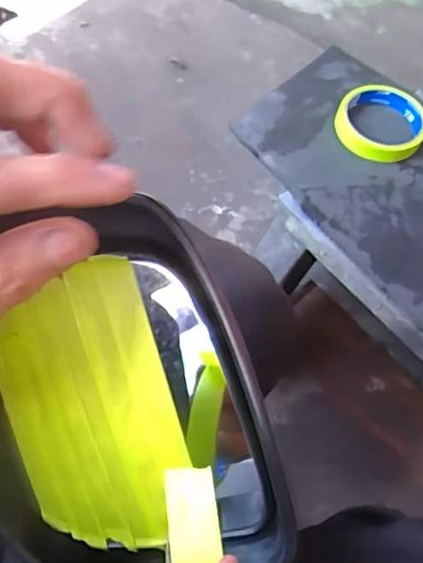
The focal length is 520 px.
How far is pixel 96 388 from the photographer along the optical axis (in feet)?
0.843

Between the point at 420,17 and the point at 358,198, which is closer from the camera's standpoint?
the point at 358,198

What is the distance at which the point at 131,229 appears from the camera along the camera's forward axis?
235 mm

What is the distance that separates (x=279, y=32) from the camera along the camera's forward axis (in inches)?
41.43

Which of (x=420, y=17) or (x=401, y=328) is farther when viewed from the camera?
(x=420, y=17)

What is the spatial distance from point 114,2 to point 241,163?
449 mm

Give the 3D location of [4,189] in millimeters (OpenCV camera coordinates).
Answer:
(-64, -28, 160)

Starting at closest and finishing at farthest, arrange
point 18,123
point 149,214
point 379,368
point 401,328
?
1. point 18,123
2. point 149,214
3. point 401,328
4. point 379,368

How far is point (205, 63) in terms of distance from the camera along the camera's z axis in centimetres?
102.1

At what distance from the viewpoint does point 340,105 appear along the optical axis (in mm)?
541

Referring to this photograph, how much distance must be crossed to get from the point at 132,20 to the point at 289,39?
31.3 centimetres

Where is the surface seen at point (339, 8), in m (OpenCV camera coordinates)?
(0.283, -0.602, 1.159)

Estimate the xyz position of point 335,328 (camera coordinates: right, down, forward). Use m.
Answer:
(0.207, 0.078, 0.870)

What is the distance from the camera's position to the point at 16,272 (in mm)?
182

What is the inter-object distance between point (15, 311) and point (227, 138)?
2.444ft

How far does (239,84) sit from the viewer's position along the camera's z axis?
1.002 m

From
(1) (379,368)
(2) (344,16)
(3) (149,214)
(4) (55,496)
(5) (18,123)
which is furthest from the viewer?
(2) (344,16)

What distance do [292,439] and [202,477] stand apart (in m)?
0.559

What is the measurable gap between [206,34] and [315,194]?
0.696m

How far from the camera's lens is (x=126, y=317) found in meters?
0.244

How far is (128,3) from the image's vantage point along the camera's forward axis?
3.416ft

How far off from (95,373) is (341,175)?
0.351 m

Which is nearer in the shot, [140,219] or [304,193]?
[140,219]
